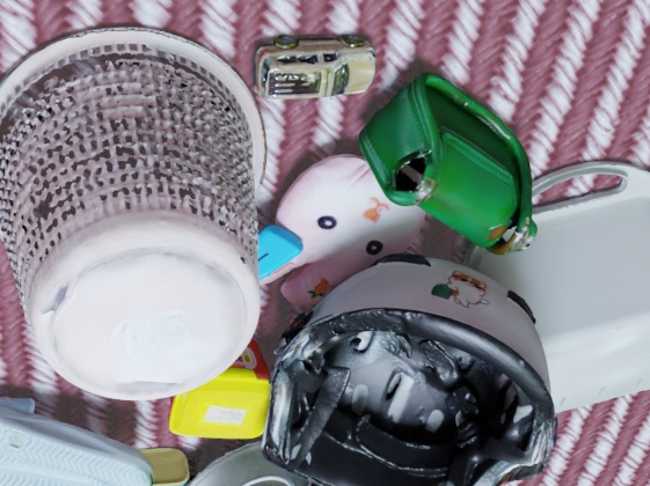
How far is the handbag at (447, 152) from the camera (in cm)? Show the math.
Endpoints: (370, 118), (536, 233)
Physical span ≈ 15.2 cm
Span in the image = √((536 - 370)² + (233 - 118)²) = 202 px
Focal length ≈ 1060 px
Depth = focal length · physical span / span in the image = 1060 · 15.2 / 202 = 79.8 cm
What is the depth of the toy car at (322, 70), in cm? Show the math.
Endpoints: (253, 67), (375, 65)
Physical span ≈ 8.8 cm
Span in the image = √((375 - 253)² + (67 - 65)²) = 122 px
Depth = focal length · physical span / span in the image = 1060 · 8.8 / 122 = 76.5 cm
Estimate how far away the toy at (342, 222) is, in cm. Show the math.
Endpoints: (367, 163), (262, 282)
Physical span ≈ 13.0 cm
Span in the image = √((367 - 262)² + (282 - 163)²) = 159 px
Depth = focal length · physical span / span in the image = 1060 · 13.0 / 159 = 86.7 cm
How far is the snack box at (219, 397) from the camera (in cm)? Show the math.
Endpoints: (173, 398), (269, 397)
Physical span ≈ 8.6 cm
Span in the image = √((269 - 173)² + (398 - 397)²) = 96 px
Depth = focal length · physical span / span in the image = 1060 · 8.6 / 96 = 95.0 cm
